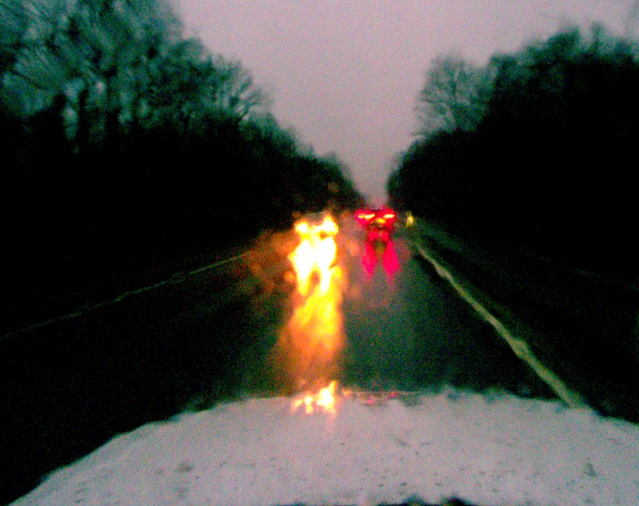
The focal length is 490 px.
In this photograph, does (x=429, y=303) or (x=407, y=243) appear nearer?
(x=429, y=303)

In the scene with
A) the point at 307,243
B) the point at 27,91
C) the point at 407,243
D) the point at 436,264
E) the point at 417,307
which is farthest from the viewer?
the point at 307,243

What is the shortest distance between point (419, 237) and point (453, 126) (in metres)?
24.8

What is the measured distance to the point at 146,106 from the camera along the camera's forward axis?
30581 millimetres

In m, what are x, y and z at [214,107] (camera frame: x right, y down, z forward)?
(-6.19, -8.45, 29.21)

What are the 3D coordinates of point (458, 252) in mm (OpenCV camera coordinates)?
(4790, 9, 16610)

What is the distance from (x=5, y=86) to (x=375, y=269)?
1690 cm

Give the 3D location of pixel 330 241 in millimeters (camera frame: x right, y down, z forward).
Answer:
(671, -653, 28548)

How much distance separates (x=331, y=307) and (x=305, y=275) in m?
4.02

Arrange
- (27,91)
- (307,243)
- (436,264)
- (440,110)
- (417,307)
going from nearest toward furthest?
(417,307) → (436,264) → (27,91) → (307,243) → (440,110)

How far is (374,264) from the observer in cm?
2547

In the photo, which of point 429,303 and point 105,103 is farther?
point 105,103

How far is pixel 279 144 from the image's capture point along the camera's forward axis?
4577cm

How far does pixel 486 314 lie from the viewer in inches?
268

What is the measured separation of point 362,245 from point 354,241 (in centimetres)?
45

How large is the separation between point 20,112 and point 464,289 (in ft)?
43.4

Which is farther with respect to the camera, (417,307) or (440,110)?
(440,110)

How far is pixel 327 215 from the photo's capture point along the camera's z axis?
28.5m

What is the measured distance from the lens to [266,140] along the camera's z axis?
45072mm

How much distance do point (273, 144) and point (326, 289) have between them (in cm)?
3838

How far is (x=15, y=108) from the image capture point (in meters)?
14.4

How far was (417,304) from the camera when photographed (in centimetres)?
774

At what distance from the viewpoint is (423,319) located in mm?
6611
